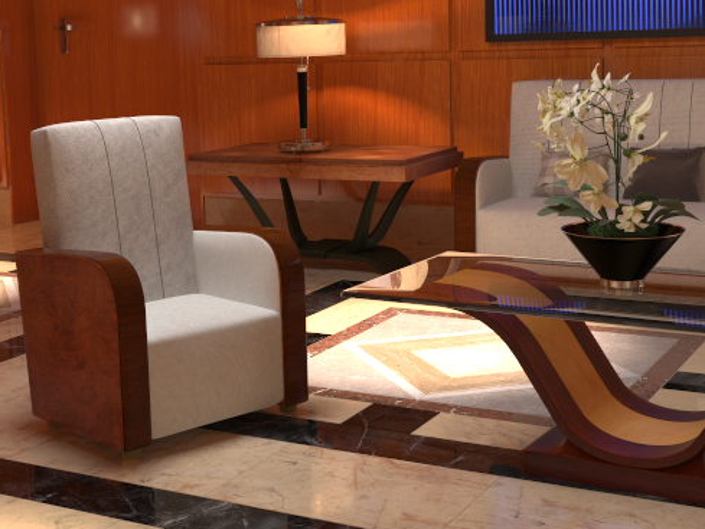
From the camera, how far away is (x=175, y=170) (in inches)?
167

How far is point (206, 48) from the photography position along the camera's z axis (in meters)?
7.41

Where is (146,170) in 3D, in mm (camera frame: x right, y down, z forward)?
(-677, -307, 4149)

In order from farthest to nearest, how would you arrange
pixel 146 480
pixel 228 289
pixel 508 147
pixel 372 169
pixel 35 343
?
pixel 508 147
pixel 372 169
pixel 228 289
pixel 35 343
pixel 146 480

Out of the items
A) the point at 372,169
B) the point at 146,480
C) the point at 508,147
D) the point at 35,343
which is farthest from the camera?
the point at 508,147

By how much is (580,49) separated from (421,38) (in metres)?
0.84

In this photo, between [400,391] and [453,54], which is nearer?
[400,391]

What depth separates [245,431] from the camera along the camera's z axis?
4.00 metres

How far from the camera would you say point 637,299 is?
11.5 feet

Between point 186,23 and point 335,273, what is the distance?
7.45 ft

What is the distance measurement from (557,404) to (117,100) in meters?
5.30

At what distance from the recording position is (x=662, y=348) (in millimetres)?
4956

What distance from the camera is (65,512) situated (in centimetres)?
334

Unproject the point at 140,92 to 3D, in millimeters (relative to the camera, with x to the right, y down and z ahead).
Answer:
(-1365, -1107, 8124)

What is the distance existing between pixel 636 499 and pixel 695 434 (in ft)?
0.88

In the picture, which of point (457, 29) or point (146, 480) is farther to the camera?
point (457, 29)

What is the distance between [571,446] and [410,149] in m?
3.19

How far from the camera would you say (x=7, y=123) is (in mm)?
8250

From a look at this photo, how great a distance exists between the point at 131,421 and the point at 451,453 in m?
0.93

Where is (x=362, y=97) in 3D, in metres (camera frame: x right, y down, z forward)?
(0.05, -0.92, 7.03)

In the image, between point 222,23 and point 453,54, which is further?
point 222,23

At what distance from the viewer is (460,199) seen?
6.08 m

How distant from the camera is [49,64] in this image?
8411mm
